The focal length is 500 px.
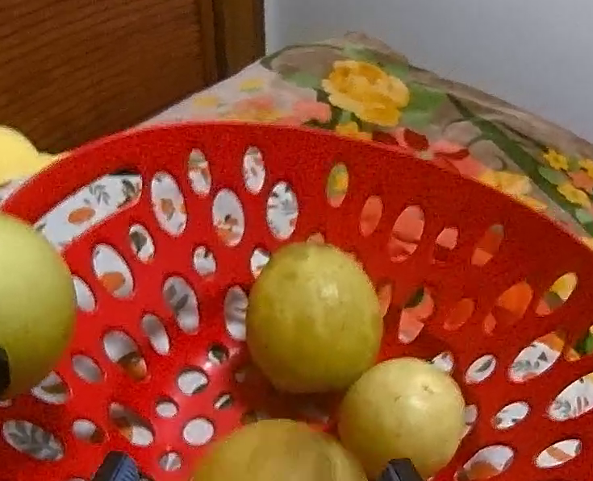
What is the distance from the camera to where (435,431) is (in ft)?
0.551

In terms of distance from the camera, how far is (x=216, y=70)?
1254 millimetres

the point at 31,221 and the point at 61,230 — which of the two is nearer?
the point at 31,221

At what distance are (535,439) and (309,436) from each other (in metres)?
0.087

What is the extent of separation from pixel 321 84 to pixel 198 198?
940mm

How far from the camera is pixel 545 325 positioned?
183mm

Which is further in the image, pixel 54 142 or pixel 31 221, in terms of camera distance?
pixel 54 142

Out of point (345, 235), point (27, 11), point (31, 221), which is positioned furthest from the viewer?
point (27, 11)

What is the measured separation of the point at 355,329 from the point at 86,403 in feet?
0.375

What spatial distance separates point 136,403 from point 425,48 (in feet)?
6.608

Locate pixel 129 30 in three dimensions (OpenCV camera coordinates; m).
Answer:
(-0.344, -0.469, 0.967)

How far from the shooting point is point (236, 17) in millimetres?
2009

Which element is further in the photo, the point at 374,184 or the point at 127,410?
the point at 374,184

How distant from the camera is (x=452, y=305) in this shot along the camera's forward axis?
22.3 cm

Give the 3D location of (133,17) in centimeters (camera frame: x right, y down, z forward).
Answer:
(-33.6, -50.0, 96.4)

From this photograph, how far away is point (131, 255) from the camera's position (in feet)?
0.729

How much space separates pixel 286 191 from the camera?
273mm

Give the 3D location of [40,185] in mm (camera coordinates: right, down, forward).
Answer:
(-105, -27, 188)

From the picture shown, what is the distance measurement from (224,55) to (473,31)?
106.1 cm

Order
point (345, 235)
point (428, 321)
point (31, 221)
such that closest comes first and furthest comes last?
point (31, 221), point (428, 321), point (345, 235)

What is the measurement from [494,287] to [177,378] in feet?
0.512

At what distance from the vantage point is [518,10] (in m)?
1.600

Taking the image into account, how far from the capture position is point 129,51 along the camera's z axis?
3.257 feet
